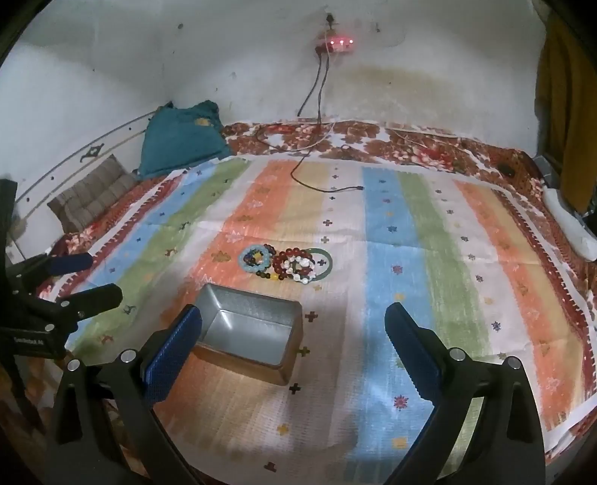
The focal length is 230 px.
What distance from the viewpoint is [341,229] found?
0.480m

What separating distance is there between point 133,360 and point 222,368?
248mm

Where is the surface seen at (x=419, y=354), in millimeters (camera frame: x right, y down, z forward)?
(48, 44, 75)

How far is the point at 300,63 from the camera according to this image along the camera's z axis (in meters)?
0.831

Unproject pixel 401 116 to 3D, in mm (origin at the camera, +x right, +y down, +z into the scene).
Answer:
(478, -582, 883)

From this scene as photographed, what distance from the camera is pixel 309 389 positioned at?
245mm

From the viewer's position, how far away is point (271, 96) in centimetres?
97.1

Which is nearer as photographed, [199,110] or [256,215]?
[256,215]

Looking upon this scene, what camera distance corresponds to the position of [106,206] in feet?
2.045

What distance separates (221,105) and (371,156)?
0.845 meters

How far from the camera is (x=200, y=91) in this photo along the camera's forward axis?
39.18 inches

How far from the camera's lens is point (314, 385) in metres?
0.248

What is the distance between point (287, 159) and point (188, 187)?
1.151ft

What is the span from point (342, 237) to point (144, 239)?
0.480 m

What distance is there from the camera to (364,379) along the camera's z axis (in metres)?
0.248

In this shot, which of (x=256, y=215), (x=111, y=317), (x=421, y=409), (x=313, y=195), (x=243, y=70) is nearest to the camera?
(x=421, y=409)

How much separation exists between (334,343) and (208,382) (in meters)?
0.180

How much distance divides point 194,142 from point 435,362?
40.29 inches

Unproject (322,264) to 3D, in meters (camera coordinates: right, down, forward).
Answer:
(0.043, 0.039, 0.414)

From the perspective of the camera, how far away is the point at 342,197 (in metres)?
0.581

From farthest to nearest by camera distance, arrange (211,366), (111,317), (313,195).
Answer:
(313,195)
(111,317)
(211,366)

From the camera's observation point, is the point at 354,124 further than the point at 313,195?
Yes

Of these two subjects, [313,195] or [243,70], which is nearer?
[313,195]
